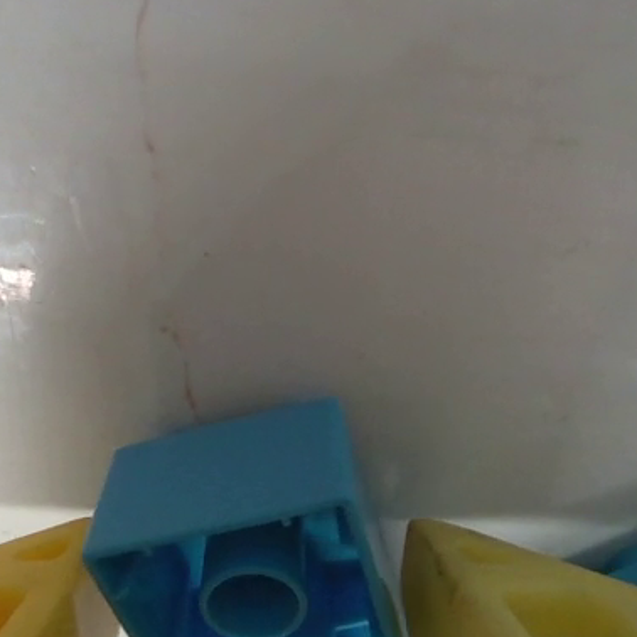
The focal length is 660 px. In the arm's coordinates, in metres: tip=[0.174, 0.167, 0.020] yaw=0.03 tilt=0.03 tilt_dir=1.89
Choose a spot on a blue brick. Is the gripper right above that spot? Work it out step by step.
Blue brick: at (233, 499)
Spot straight below the gripper: (264, 551)
Offset right in the image ≈ -0.003 m
Offset up in the image ≈ 0.021 m
Image right, in the arm's axes = (cos(yaw), sin(yaw)) = (cos(0.03), sin(0.03)) = (1.000, 0.030)
Image up, in the arm's axes = (-sin(yaw), cos(yaw)) = (-0.030, 1.000)
Move = offset right × image right + offset up × image up = -0.003 × (1.000, 0.030) + 0.021 × (-0.030, 1.000) = (-0.004, 0.021) m
New position = tip + move = (0.174, 0.167) + (-0.004, 0.021) = (0.170, 0.188) m
Length of the move = √((-0.004)² + 0.021²) = 0.021 m
Lined up (within 0.02 m)? 0.021 ≥ 0.02, so no
